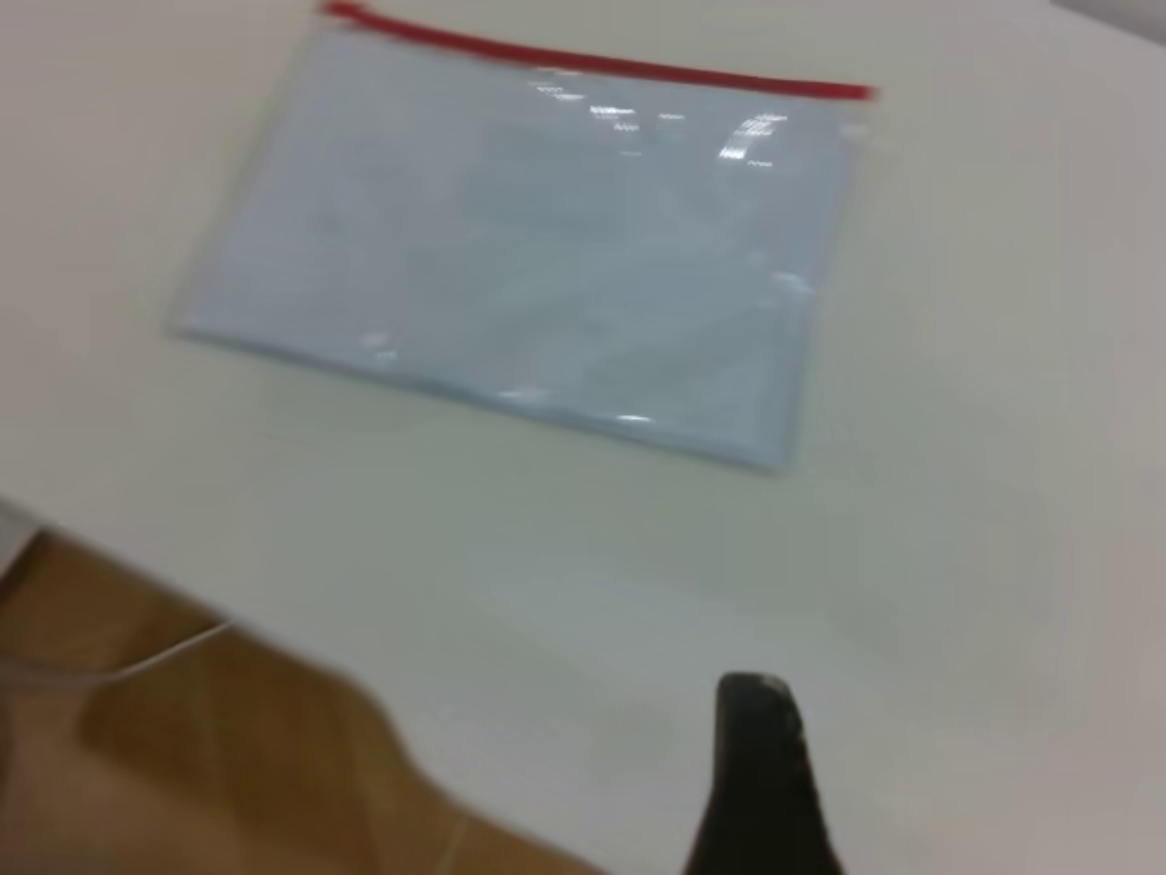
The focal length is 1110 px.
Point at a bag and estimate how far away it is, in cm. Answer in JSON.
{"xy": [529, 256], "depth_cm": 58.7}
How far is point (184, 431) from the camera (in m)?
0.538
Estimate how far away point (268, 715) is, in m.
1.248
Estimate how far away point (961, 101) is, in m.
0.644
